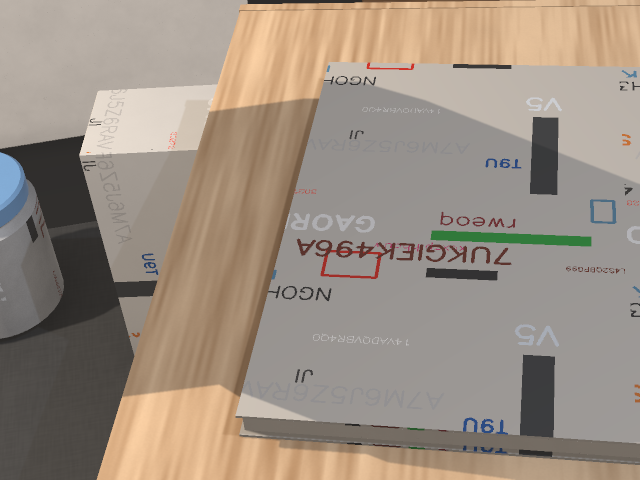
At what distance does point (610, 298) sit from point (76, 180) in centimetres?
165.8

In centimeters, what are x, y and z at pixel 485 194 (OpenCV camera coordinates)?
(6.3, -1.7, 45.9)

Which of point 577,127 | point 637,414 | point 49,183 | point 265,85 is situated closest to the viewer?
point 637,414

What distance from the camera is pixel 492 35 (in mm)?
560

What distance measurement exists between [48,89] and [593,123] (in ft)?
5.354

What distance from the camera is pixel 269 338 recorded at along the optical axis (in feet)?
1.350

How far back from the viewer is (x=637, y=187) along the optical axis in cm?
45.4

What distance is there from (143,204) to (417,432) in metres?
0.324

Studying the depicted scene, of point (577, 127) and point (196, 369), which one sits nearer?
point (196, 369)

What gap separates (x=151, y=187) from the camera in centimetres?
65.9

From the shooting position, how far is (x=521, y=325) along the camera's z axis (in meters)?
0.406

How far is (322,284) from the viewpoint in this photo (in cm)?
42.9

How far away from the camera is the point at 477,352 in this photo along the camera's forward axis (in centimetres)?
39.9

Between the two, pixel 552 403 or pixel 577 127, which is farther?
pixel 577 127

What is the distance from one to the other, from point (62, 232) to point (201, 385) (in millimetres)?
478

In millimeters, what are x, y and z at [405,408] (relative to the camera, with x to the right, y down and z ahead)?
(27, 54, 384)

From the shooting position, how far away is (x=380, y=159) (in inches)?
18.90

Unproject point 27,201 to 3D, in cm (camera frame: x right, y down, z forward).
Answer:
(-18.4, -2.4, 75.5)

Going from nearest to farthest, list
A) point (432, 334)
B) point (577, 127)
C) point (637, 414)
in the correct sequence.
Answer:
point (637, 414), point (432, 334), point (577, 127)

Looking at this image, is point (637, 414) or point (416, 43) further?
point (416, 43)

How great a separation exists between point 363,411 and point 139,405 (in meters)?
0.079

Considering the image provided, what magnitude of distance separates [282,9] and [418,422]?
0.912 feet

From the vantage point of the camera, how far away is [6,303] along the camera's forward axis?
76.4 cm
